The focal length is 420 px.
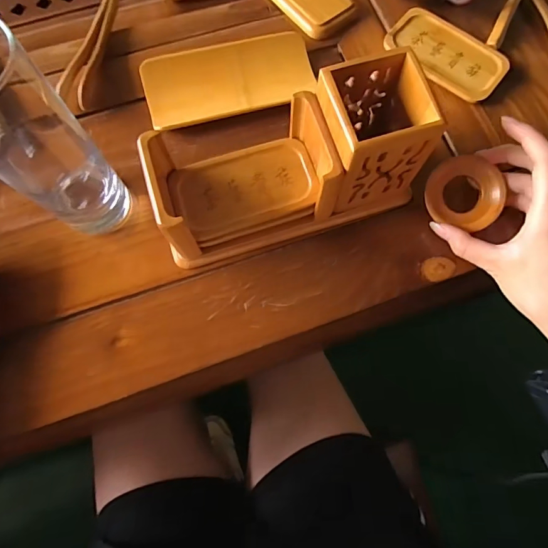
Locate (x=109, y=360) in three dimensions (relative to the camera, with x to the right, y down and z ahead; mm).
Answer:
(-118, 62, 315)

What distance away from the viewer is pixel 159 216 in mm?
258

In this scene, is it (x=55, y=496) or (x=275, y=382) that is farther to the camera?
(x=55, y=496)

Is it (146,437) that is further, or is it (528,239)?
(146,437)

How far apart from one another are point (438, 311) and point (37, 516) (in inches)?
44.79

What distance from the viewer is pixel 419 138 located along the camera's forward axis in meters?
0.25

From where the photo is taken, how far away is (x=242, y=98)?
36.0cm

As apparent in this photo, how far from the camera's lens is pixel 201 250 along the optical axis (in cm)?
32.1

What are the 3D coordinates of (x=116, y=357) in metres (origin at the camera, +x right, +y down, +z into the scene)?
(-0.114, 0.059, 0.316)

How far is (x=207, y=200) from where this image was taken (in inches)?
12.35

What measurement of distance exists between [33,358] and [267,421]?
32.7 cm

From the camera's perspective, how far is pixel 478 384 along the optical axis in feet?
2.78

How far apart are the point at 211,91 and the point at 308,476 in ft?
1.52

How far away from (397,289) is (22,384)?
28.2 centimetres

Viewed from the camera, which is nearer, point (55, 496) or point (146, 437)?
point (146, 437)

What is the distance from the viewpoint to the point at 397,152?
0.26 meters

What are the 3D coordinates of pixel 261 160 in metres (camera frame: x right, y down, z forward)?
(-0.010, -0.087, 0.318)

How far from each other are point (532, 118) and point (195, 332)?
345 millimetres

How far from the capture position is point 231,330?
0.32m

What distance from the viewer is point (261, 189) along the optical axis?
0.31m

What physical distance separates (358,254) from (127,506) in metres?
0.40

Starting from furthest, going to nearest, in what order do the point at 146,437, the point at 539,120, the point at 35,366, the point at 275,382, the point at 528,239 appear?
the point at 275,382, the point at 146,437, the point at 539,120, the point at 35,366, the point at 528,239

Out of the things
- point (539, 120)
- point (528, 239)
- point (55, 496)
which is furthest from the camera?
point (55, 496)
